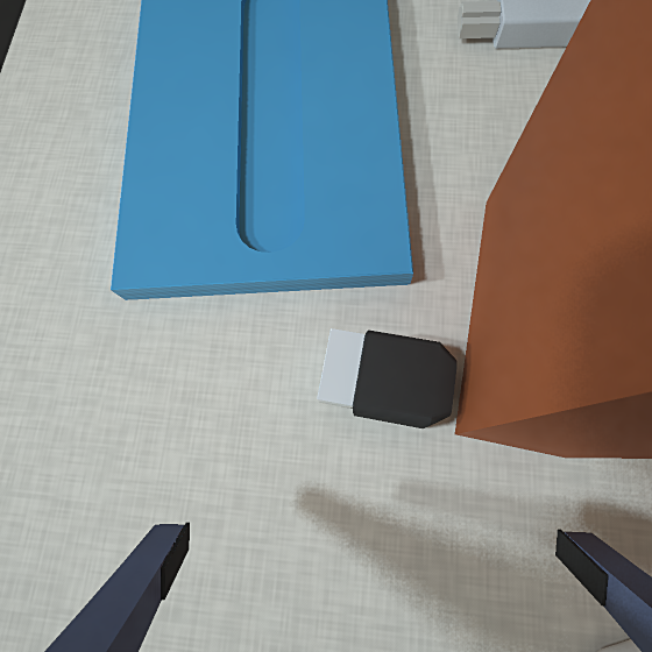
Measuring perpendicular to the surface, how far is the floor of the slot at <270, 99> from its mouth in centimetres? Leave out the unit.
0.5
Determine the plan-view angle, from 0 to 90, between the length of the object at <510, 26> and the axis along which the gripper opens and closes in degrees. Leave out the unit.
1
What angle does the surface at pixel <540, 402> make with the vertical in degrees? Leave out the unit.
0
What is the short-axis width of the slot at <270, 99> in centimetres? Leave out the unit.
2.5
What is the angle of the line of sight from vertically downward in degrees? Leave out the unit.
17
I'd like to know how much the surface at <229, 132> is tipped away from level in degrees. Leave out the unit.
0
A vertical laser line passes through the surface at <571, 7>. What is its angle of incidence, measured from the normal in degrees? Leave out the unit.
0
